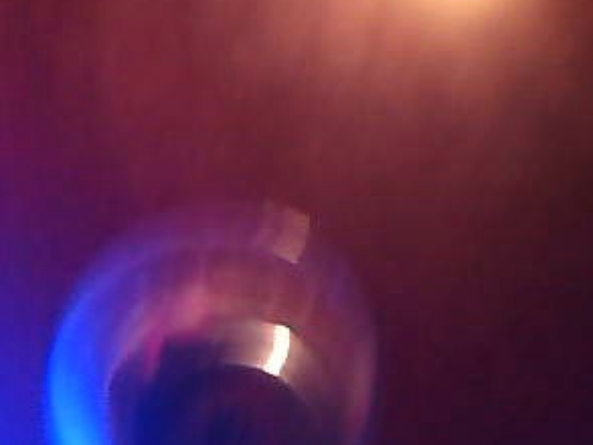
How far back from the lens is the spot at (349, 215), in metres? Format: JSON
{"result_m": 0.33}
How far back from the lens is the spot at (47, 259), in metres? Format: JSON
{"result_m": 0.32}
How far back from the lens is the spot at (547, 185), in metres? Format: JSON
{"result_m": 0.34}
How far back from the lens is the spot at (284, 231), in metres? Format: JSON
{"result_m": 0.33}
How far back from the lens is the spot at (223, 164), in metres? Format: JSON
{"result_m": 0.34}
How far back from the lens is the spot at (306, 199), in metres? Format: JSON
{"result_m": 0.33}
